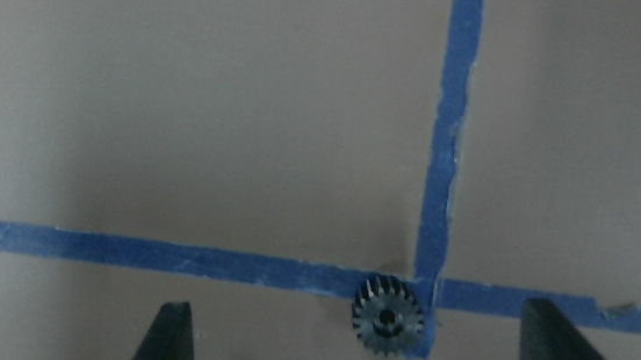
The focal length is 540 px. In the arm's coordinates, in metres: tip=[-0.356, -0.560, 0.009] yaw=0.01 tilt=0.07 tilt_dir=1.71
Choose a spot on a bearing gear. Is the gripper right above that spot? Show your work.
Bearing gear: pixel (386, 312)
Spot straight below the gripper: (350, 297)
Error right in the image ≈ 0.011 m
Error up in the image ≈ -0.004 m
Image right, in the arm's axes = (cos(yaw), sin(yaw)) = (cos(0.01), sin(0.01)) = (1.000, 0.010)
Image up, in the arm's axes = (-sin(yaw), cos(yaw)) = (-0.010, 1.000)
Move = error right · image right + error up · image up = 0.011 · (1.000, 0.010) + (-0.004) · (-0.010, 1.000) = (0.011, -0.004) m
Target = tip + move = (-0.356, -0.560) + (0.011, -0.004) = (-0.345, -0.564) m
Distance to move = √(0.011² + (-0.004)²) = 0.012 m
Lined up (within 0.02 m)? 0.012 < 0.02, so yes
